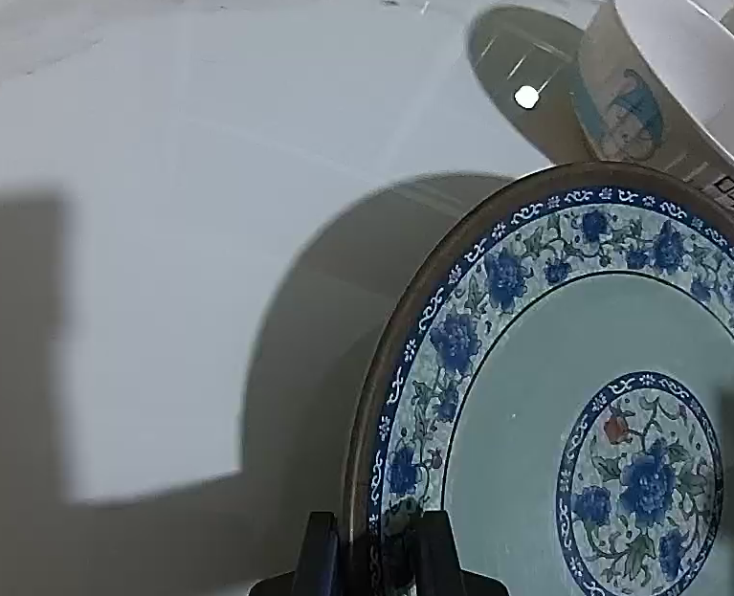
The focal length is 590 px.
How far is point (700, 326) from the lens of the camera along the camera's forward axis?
6.73 inches

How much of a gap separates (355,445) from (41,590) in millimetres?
85

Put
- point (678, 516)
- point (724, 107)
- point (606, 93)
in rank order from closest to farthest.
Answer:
point (678, 516), point (606, 93), point (724, 107)

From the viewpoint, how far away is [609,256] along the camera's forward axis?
159 mm

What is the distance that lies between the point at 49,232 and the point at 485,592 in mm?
143

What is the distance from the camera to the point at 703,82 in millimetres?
240

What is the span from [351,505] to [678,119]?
0.158 metres

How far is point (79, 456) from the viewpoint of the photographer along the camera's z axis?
12.8cm

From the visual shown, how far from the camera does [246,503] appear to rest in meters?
0.137

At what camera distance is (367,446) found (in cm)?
11.5

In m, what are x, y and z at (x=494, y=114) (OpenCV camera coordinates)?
(0.050, -0.074, 0.224)

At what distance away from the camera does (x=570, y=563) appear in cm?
14.2

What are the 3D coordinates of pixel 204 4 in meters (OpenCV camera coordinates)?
(-0.063, -0.116, 0.203)

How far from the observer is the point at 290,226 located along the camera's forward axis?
17.3 centimetres

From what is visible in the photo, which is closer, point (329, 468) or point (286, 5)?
point (329, 468)

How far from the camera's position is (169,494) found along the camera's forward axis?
0.433ft

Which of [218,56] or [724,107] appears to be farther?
[724,107]

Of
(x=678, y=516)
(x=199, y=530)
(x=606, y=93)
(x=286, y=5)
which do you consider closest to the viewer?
(x=199, y=530)

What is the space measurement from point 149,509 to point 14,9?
191 mm

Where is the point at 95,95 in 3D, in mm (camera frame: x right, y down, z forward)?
(-89, -69, 172)

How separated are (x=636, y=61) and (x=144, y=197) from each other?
163mm

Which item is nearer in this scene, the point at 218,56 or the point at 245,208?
the point at 245,208

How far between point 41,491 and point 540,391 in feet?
0.426
